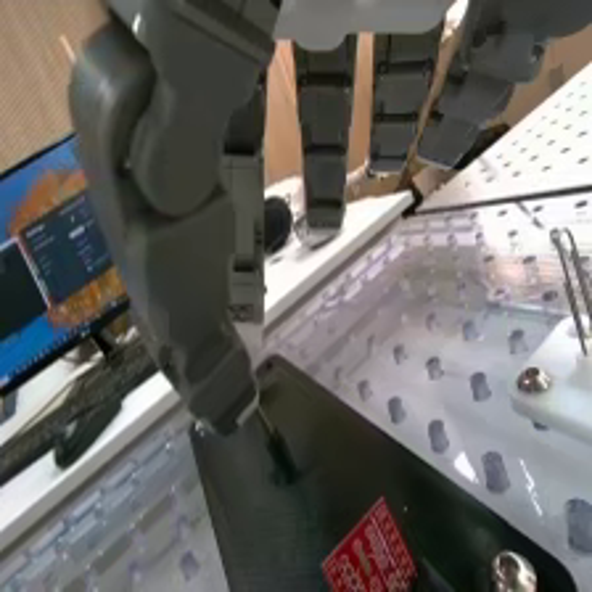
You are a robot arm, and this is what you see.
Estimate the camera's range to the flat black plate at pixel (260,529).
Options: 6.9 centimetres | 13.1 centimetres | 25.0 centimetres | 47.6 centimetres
13.1 centimetres
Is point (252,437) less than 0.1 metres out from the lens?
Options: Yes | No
No
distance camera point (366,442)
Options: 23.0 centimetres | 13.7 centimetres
13.7 centimetres
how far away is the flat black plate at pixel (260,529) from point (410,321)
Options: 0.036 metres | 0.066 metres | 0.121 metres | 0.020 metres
0.121 metres
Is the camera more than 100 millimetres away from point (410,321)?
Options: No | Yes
Yes
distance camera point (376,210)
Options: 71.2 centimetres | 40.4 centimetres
71.2 centimetres
